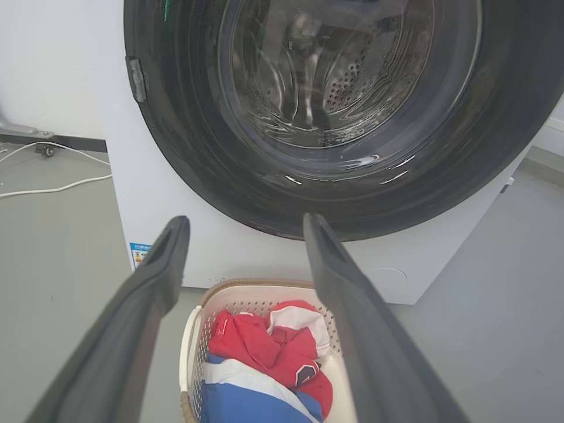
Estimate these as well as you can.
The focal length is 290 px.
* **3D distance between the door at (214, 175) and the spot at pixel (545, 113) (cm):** 41.5
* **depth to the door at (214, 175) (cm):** 39.6
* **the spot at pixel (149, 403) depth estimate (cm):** 45.1
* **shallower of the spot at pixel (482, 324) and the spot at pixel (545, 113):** spot at pixel (545, 113)
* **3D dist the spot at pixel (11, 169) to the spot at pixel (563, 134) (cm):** 246.9
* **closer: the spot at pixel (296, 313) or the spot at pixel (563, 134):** spot at pixel (296, 313)
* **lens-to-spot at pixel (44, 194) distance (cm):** 79.5
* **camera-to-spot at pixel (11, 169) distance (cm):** 85.6
